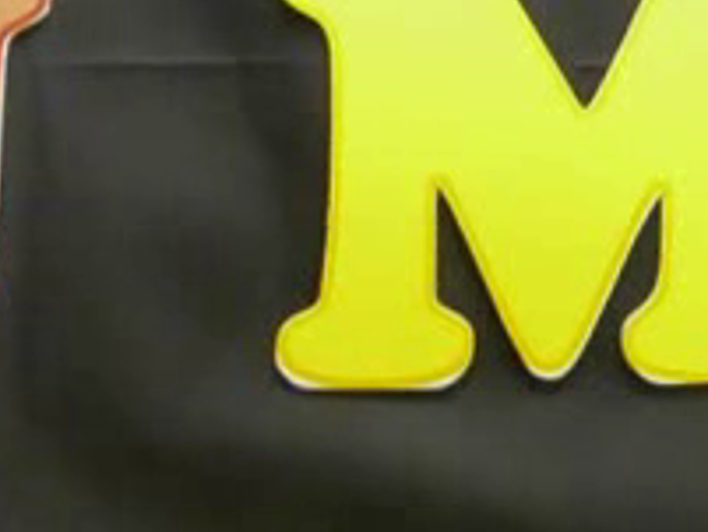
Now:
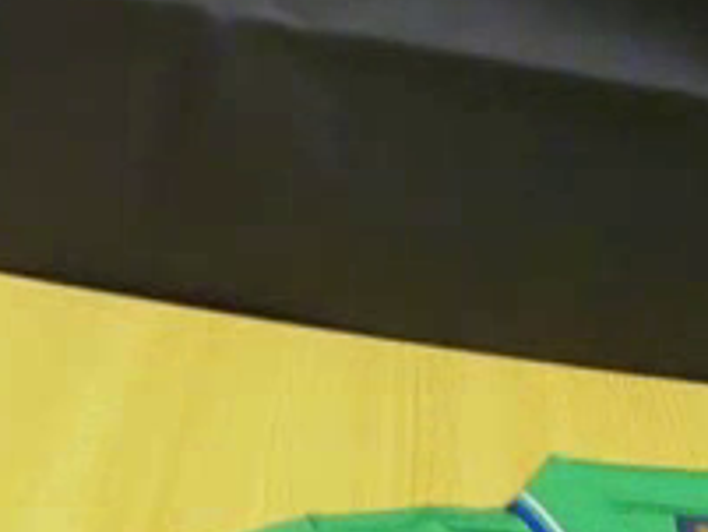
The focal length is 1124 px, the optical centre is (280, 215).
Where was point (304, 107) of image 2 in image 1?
out of view
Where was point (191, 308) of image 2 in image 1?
out of view
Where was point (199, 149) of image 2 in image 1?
out of view
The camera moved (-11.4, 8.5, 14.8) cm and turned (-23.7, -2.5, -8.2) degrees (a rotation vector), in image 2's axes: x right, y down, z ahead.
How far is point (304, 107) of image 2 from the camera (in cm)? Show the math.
Same point in image 1: out of view, so can't triangulate
Depth: about 54.7 cm
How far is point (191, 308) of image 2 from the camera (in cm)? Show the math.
Same point in image 1: out of view, so can't triangulate
Depth: about 60.4 cm
